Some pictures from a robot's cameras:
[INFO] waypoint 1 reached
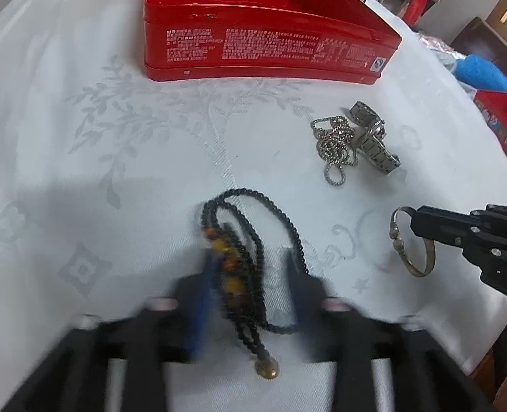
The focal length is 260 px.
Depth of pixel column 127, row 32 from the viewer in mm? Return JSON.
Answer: {"answer_mm": 208}
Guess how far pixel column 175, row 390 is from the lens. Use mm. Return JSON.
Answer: {"answer_mm": 103}
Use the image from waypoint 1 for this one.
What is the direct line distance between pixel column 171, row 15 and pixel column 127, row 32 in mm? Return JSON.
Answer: {"answer_mm": 123}
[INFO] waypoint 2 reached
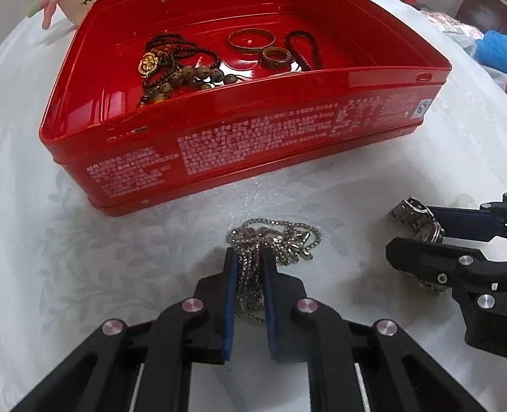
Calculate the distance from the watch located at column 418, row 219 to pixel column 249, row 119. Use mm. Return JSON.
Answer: {"answer_mm": 113}
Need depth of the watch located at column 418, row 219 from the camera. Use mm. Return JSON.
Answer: {"answer_mm": 134}
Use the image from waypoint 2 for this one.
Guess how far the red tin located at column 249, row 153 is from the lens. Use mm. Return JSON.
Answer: {"answer_mm": 131}
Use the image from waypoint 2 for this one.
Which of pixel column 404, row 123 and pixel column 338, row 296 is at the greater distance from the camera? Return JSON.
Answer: {"answer": "pixel column 404, row 123"}
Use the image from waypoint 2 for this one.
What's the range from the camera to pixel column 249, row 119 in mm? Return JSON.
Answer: {"answer_mm": 110}
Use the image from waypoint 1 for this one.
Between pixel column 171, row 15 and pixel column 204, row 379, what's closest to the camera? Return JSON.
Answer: {"answer": "pixel column 204, row 379"}
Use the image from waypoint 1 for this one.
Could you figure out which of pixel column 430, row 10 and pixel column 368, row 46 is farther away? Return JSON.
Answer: {"answer": "pixel column 430, row 10"}
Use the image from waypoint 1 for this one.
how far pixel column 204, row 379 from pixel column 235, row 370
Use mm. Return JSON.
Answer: {"answer_mm": 16}
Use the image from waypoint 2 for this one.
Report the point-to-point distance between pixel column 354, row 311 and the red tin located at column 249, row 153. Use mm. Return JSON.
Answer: {"answer_mm": 99}
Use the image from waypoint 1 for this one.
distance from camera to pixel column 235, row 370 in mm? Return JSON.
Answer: {"answer_mm": 114}
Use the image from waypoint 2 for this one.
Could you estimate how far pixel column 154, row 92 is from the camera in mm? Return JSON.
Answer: {"answer_mm": 177}
